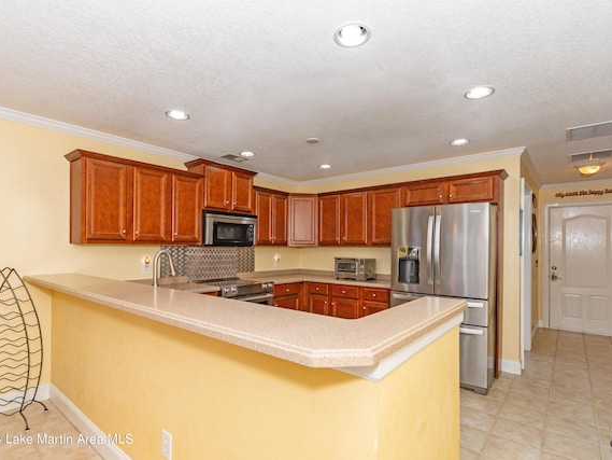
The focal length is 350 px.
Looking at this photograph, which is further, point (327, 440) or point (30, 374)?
point (30, 374)

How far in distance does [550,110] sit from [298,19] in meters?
2.14

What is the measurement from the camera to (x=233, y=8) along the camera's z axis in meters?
1.54

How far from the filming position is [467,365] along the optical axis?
332cm

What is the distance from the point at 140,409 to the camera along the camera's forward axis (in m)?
1.90

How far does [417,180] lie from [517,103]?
1750 millimetres

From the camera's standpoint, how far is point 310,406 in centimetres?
119

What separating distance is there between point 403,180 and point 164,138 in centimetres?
294

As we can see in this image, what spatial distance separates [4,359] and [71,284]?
4.11 ft

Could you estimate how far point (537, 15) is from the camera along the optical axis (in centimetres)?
157

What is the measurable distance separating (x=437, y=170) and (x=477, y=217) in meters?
1.17

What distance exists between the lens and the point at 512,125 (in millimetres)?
2976

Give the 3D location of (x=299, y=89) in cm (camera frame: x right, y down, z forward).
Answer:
(-4, -94, 234)

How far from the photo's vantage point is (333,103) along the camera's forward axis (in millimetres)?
2566

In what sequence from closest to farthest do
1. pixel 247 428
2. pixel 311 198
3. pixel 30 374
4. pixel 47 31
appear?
1. pixel 247 428
2. pixel 47 31
3. pixel 30 374
4. pixel 311 198

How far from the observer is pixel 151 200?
11.2 feet

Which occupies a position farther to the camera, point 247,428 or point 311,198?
point 311,198

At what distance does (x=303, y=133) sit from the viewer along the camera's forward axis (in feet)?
10.6

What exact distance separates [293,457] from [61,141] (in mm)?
3276

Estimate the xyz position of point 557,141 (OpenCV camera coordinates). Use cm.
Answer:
(247, -87, 342)

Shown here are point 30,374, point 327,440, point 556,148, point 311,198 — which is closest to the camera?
point 327,440

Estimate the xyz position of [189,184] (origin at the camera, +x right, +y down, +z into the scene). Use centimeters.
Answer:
(-126, -49, 377)
